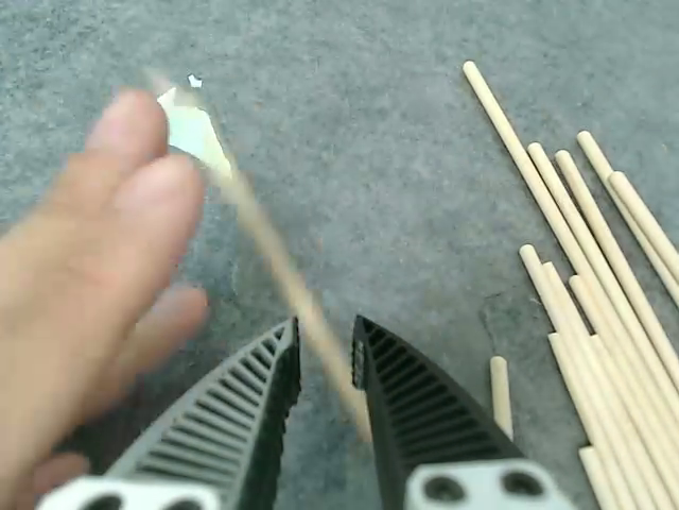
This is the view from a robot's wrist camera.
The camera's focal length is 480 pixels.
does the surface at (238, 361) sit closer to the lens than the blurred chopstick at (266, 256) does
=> Yes
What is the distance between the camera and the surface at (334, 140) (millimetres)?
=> It's 197 millimeters away.
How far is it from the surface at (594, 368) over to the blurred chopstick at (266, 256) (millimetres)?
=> roughly 126 millimeters
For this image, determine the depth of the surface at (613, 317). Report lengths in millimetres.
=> That's 184 millimeters.
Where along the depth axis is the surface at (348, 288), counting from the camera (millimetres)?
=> 176 millimeters, roughly.
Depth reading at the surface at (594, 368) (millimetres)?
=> Looks like 175 millimeters.
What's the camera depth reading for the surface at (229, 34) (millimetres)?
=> 208 millimeters from the camera.
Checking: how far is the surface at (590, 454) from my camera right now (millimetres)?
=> Around 164 millimeters.
